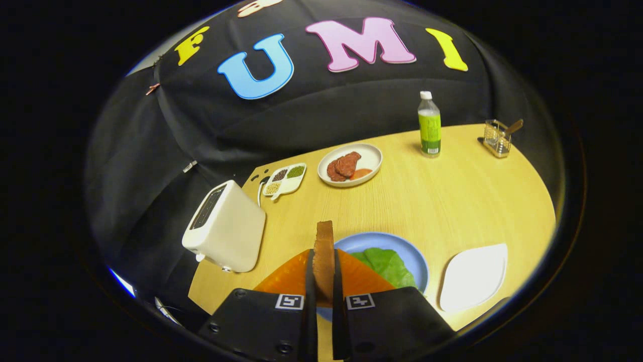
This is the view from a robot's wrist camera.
Question: Not the pixel distance, the real one: how far is the blue plate seen at 397,243 from the green-labelled bottle seen at 429,125?
Answer: 326 mm

Question: Straight-line distance, the orange mat seen at 289,276 to the spot at 406,256?
Answer: 212 mm

Question: Is the wooden table seen at 452,201 located more distant from the camera compared to the green-labelled bottle seen at 429,125?
Answer: no

Question: Tell me the distance from the viewpoint to the spot at 328,278.
Answer: 102 mm

Question: Find the real distance, not the image one, between the white toaster seen at 226,226 and the leafy greens seen at 387,264.
Answer: 301 mm

